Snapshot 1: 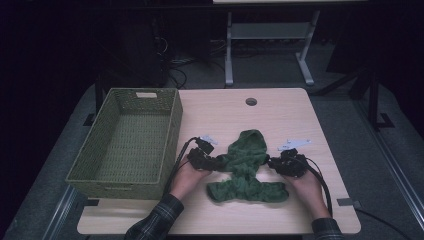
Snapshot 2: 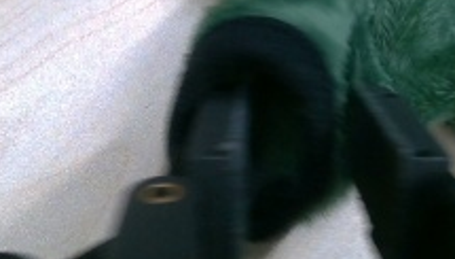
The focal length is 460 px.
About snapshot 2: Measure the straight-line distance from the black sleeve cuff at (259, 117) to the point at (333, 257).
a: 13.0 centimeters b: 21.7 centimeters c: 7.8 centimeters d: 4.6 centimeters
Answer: d: 4.6 centimeters
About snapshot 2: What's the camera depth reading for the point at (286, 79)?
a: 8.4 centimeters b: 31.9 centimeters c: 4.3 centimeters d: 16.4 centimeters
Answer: a: 8.4 centimeters
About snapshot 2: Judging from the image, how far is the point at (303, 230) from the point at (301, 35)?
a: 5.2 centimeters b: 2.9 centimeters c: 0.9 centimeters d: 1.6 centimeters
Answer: a: 5.2 centimeters
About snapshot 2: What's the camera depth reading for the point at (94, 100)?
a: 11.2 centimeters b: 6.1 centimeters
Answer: a: 11.2 centimeters
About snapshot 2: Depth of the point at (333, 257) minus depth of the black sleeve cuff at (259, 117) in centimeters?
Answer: 2.5 centimeters.
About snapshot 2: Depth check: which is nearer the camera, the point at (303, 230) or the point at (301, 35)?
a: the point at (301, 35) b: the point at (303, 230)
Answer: a: the point at (301, 35)
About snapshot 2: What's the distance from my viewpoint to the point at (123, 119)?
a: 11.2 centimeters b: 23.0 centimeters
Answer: a: 11.2 centimeters
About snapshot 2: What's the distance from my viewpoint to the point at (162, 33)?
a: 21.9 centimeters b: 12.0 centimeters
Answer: b: 12.0 centimeters
